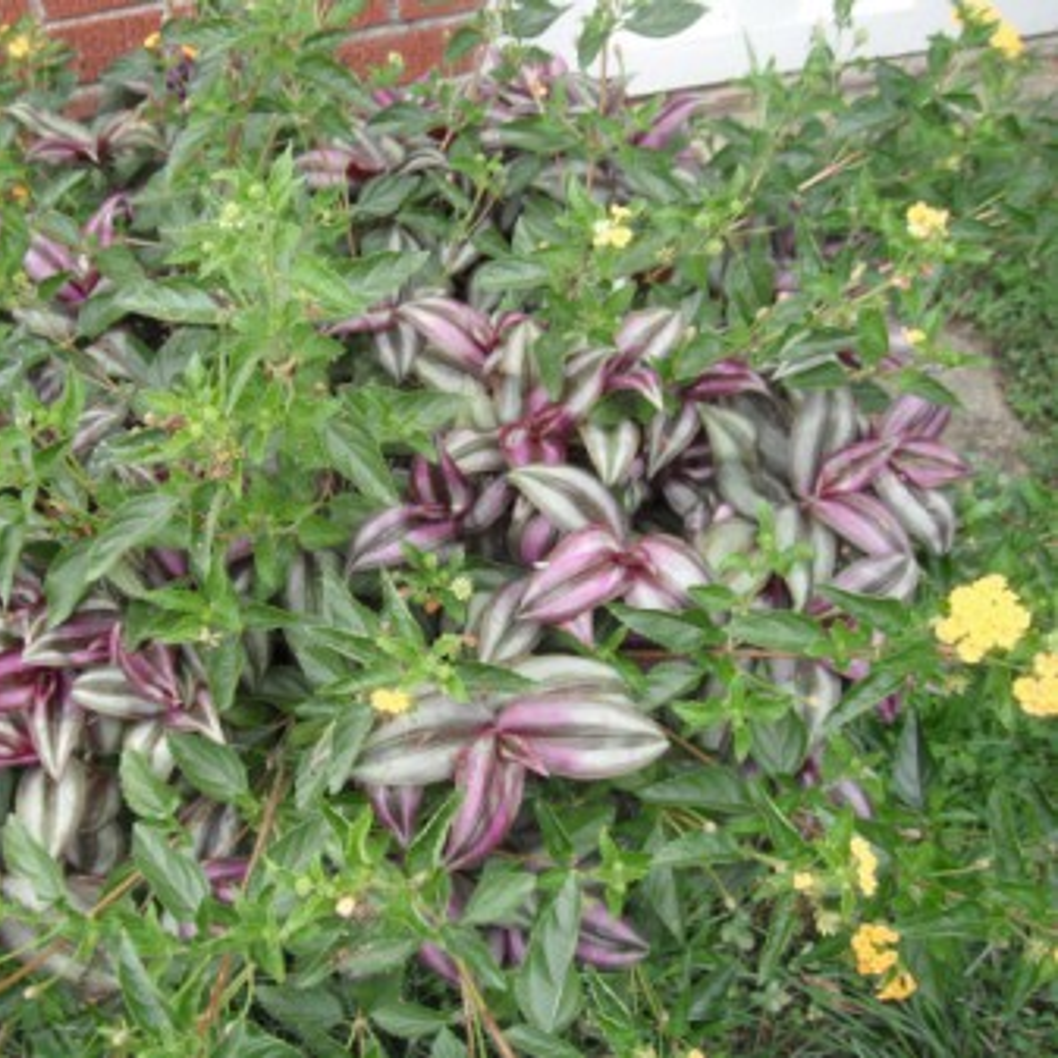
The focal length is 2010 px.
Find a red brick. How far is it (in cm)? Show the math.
Pixel: (403, 45)
Opposite edges: (340, 54), (447, 42)
Size in pixels = √((447 − 340)² + (54 − 42)²) = 108 px
Physical size ≈ 13.0 cm
Distance from the camera = focal length × physical size / size in pixels = 2010 × 13.0 / 108 = 241.9 cm
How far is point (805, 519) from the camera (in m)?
1.504
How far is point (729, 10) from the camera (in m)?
2.775
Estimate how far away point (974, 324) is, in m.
2.411
